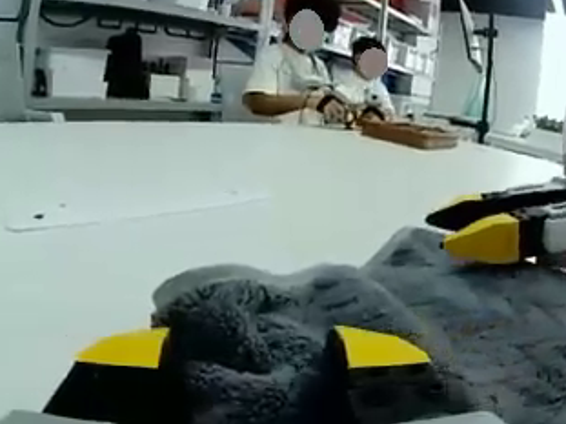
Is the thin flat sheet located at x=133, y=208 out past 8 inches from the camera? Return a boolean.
true

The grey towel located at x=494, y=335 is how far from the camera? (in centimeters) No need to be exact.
14 centimeters

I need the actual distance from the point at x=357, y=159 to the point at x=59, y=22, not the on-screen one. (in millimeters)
2218 millimeters

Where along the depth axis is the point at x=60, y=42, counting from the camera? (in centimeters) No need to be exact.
199 centimeters

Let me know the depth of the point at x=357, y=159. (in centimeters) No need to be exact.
81 centimeters

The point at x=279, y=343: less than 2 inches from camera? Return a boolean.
false

